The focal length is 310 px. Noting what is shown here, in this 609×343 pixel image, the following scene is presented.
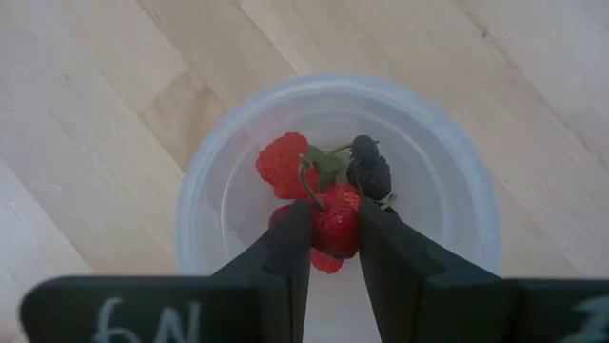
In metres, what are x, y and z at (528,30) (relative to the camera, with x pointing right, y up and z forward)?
(0.125, 0.078, 0.170)

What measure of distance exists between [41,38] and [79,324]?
9.50 inches

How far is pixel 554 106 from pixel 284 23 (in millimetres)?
161

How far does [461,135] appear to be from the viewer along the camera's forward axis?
0.17 meters

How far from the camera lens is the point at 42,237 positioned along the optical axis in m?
0.20

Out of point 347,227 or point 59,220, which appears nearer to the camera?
point 347,227

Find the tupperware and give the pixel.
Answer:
(205, 191)

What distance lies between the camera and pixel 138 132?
0.19 meters

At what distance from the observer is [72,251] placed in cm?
19.8

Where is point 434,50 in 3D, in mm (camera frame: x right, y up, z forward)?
(75, 69, 174)

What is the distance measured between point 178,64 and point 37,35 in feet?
0.33

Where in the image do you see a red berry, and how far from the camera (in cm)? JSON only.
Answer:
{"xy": [335, 229], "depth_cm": 9.9}

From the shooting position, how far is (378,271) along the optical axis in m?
0.08

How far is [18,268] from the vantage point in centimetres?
20.2

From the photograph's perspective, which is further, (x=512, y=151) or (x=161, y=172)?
(x=161, y=172)

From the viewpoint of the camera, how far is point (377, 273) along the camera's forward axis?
0.267 ft

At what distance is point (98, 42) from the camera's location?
19.5 cm

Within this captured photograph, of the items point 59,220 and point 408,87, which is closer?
point 408,87

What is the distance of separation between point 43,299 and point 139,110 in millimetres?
181
